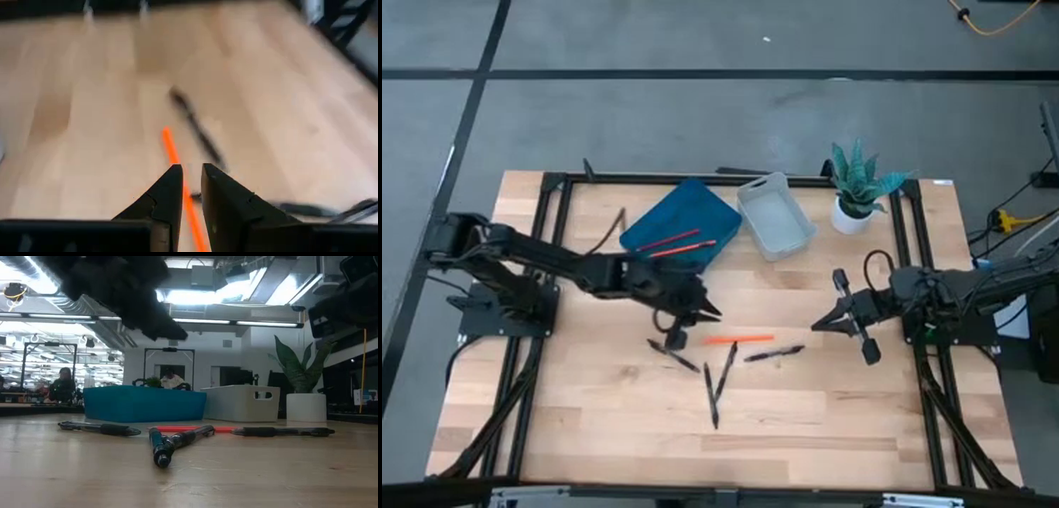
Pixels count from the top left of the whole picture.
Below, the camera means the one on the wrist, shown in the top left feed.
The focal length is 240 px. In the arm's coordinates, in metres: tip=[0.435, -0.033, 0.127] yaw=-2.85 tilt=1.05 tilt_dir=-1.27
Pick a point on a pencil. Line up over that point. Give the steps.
Pencil: pixel (189, 207)
Where the gripper would land: (185, 250)
Offset right in the picture: about 0.005 m
Offset up in the picture: about 0.039 m
Picture right, in the arm's axes = (cos(yaw), sin(yaw)) = (cos(-2.85), sin(-2.85)) = (-0.958, -0.287)
Picture up, in the arm's axes = (-sin(yaw), cos(yaw)) = (0.287, -0.958)
Move = offset right * picture right + offset up * picture up = 0.005 * (-0.958, -0.287) + 0.039 * (0.287, -0.958) = (0.006, -0.039) m
New position = tip + move = (0.435, -0.033) + (0.006, -0.039) = (0.441, -0.072) m
Length of the move = sqrt(0.006^2 + (-0.039)^2) = 0.039 m
Lined up already (within 0.02 m)? 0.039 >= 0.02, so no
